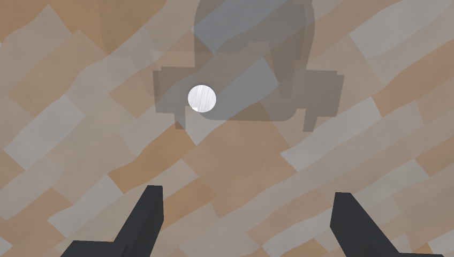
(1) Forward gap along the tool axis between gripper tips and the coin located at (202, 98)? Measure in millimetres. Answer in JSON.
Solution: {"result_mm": 66}
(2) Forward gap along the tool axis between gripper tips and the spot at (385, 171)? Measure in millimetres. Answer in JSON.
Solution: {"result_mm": 75}
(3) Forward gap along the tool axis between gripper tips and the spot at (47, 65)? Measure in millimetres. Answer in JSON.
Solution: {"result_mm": 64}
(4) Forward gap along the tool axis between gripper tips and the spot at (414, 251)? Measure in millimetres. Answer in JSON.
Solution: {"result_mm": 82}
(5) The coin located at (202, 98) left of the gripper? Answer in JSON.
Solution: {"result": true}
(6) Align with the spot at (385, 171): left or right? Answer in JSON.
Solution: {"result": "right"}
